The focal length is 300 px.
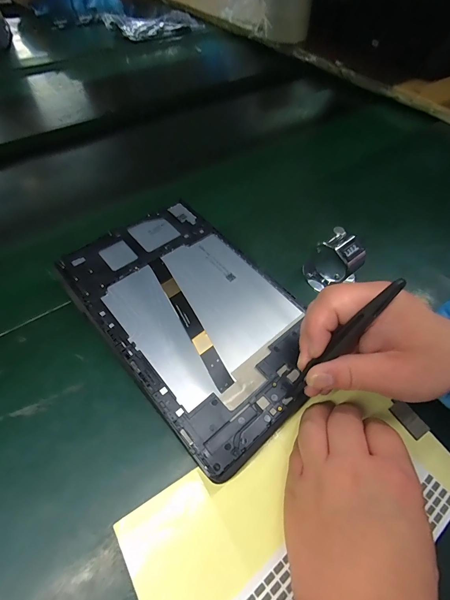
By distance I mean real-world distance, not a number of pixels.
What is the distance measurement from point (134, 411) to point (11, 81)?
0.839m

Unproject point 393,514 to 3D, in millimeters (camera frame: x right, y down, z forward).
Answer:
(89, 113, 161)

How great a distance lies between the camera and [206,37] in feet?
2.397

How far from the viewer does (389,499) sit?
0.165 meters

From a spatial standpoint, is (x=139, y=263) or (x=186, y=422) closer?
(x=186, y=422)

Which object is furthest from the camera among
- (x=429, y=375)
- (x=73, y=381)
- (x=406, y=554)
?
(x=73, y=381)

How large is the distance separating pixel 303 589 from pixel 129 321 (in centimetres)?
21.0

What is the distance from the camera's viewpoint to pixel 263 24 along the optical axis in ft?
2.172

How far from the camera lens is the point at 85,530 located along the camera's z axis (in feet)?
0.659

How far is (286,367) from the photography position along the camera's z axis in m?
0.243

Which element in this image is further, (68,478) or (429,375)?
(68,478)

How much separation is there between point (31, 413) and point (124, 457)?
83 mm

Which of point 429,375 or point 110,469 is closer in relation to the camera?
point 429,375

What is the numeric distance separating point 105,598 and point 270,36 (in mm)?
921

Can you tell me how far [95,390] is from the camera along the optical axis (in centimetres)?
25.2

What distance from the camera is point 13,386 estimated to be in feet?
0.817

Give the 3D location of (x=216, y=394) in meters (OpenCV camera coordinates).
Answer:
(-0.006, 0.071, 0.230)

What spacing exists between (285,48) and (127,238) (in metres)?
0.661

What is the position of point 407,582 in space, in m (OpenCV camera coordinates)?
(0.089, 0.138, 0.149)

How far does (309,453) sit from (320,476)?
0.62 inches

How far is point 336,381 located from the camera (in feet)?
0.641

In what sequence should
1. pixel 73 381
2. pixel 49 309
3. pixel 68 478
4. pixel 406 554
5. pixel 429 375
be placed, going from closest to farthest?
1. pixel 406 554
2. pixel 429 375
3. pixel 68 478
4. pixel 73 381
5. pixel 49 309

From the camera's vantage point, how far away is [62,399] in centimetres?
24.7
